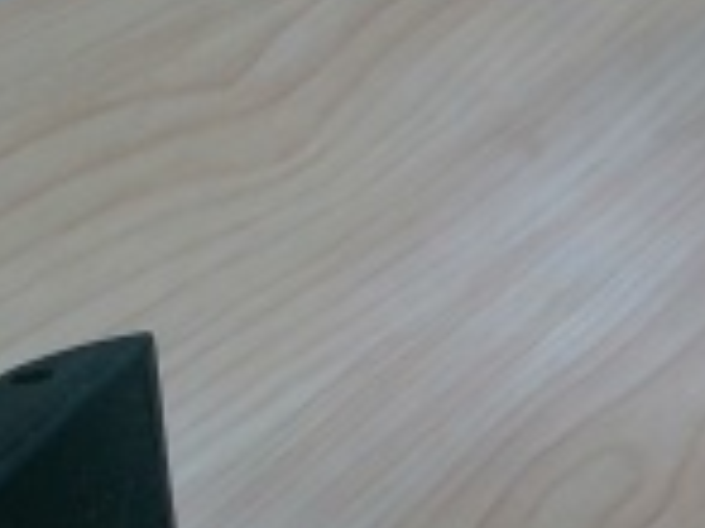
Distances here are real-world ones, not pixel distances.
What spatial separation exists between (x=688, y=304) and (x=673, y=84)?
2.35 inches

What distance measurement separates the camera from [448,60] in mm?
235

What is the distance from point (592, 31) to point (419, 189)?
0.061m

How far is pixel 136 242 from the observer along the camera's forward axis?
211 millimetres

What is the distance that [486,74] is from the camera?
0.231 m

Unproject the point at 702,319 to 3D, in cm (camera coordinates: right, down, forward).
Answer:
(6.6, 1.0, 18.8)

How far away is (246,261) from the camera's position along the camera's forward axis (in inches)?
8.11

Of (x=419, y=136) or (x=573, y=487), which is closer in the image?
(x=573, y=487)

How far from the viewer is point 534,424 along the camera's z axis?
0.585 feet

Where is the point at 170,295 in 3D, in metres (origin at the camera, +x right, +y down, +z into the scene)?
(-0.033, 0.006, 0.203)

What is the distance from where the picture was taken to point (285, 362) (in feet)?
0.629

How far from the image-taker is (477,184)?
0.697 ft

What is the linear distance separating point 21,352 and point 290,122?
0.071 m

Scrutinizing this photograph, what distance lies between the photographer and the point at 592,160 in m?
0.214

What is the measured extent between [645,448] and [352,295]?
62 millimetres

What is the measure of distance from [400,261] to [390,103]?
0.042 m

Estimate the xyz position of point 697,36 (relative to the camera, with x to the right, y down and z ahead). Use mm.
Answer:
(79, -53, 234)

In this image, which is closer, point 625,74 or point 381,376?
point 381,376

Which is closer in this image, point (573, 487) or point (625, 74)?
point (573, 487)

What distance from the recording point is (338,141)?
0.223 m

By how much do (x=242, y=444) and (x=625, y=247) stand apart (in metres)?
0.082
